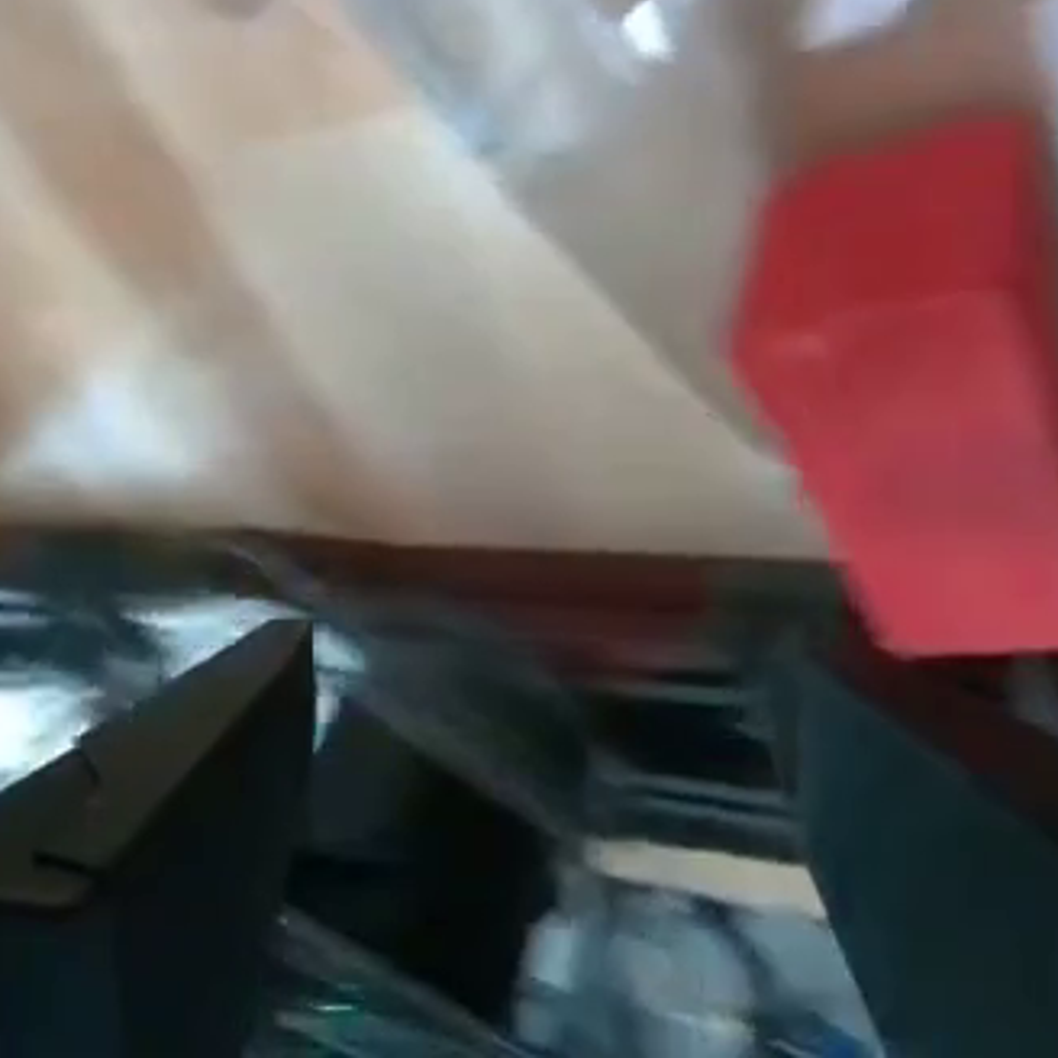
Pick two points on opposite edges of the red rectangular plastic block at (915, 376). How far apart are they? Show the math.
True size ≈ 6.7 cm
Opposite edges: (865, 151), (978, 654)
Size in the image = √((978 − 865)² + (654 − 151)²) = 516 px
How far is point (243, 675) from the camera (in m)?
0.089
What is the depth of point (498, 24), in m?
0.132
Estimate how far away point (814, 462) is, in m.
0.125
